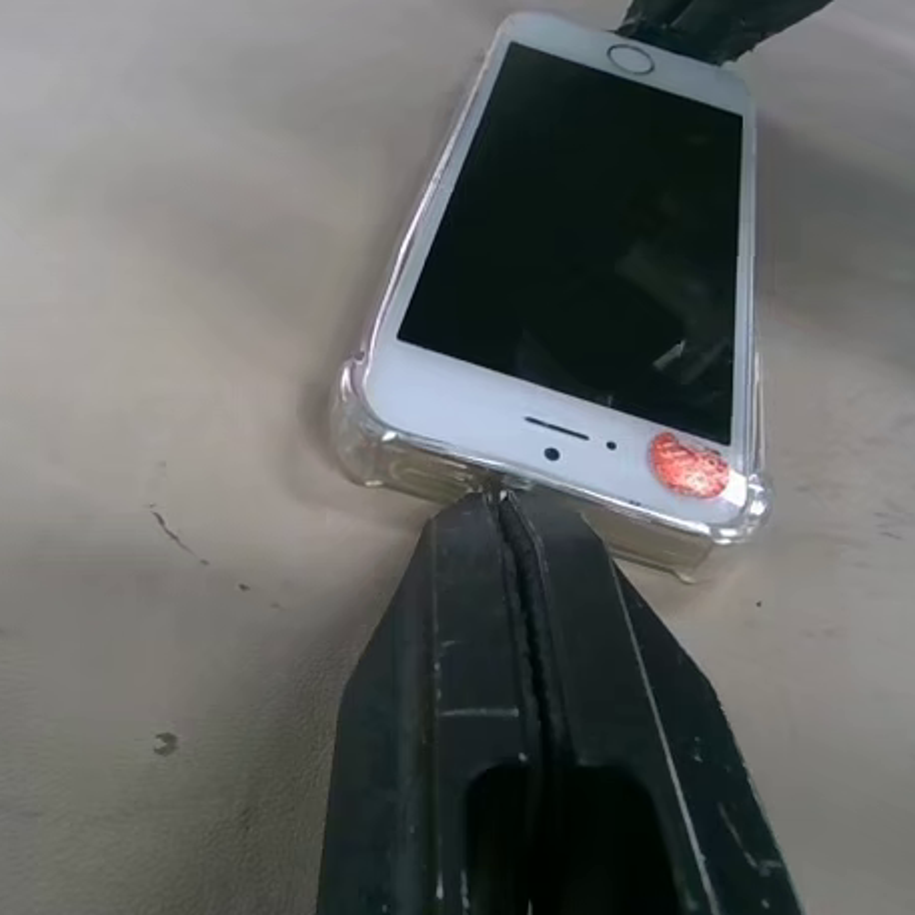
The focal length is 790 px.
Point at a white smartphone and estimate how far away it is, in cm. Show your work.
Location: (633, 369)
Edges: (418, 207), (752, 314)
Size in the image = √((752 − 418)² + (314 − 207)²) = 351 px
Actual size ≈ 5.8 cm
Distance = focal length × actual size ÷ size in the image = 790 × 5.8 ÷ 351 = 13.1 cm
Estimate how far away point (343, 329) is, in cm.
12.2
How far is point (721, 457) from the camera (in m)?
0.11
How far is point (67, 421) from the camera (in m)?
0.10
